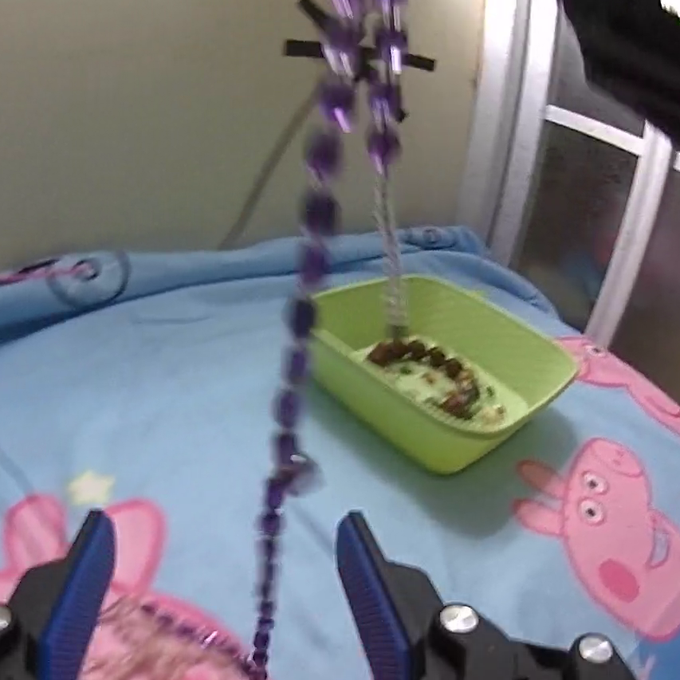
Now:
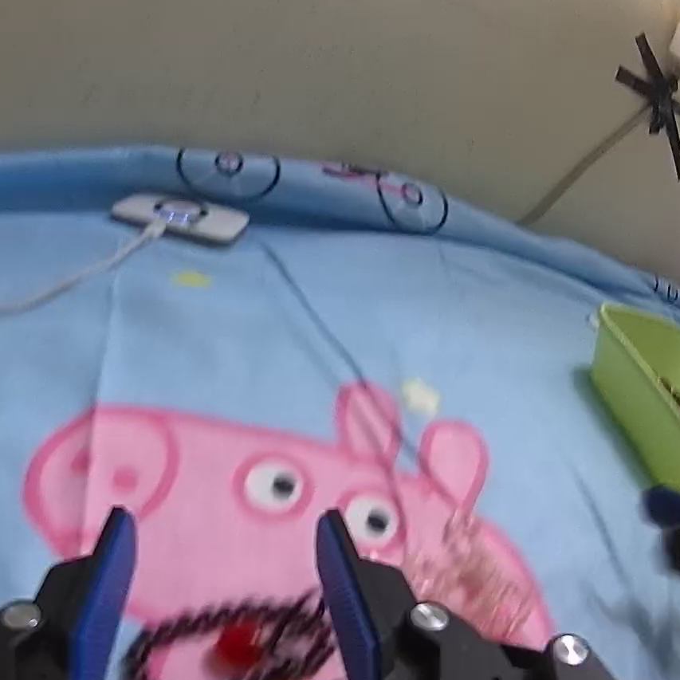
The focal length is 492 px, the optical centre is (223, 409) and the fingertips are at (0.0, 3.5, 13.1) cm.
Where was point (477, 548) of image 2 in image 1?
[157, 628]
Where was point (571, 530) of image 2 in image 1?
[287, 565]
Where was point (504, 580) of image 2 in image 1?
[192, 653]
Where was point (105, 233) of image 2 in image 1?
out of view
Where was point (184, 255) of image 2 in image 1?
out of view
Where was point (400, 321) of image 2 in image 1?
[77, 412]
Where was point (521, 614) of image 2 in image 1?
out of view
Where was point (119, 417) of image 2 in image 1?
out of view
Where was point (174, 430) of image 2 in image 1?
out of view
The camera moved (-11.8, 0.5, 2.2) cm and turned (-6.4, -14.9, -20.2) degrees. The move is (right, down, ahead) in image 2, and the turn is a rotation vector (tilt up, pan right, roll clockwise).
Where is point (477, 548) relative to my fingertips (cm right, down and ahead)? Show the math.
In image 1: (157, 628)
Lens distortion: too large to triangulate
Estimated depth ≈ 19.3 cm
Right of the camera ≈ 11.4 cm
Down from the camera ≈ 6.3 cm
Offset = (right, down, depth) − fingertips = (11.4, 6.3, 19.3) − (0.0, 3.5, 13.1) = (11.4, 2.8, 6.2) cm
Between the fingers? no
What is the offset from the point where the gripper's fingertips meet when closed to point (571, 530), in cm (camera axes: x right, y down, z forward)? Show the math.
In image 1: (287, 565)
Lens distortion: too large to triangulate
Estimated depth ≈ 20.4 cm
Right of the camera ≈ 18.2 cm
Down from the camera ≈ 6.3 cm
Offset = (right, down, depth) − fingertips = (18.2, 6.3, 20.4) − (0.0, 3.5, 13.1) = (18.2, 2.8, 7.3) cm
Between the fingers? no
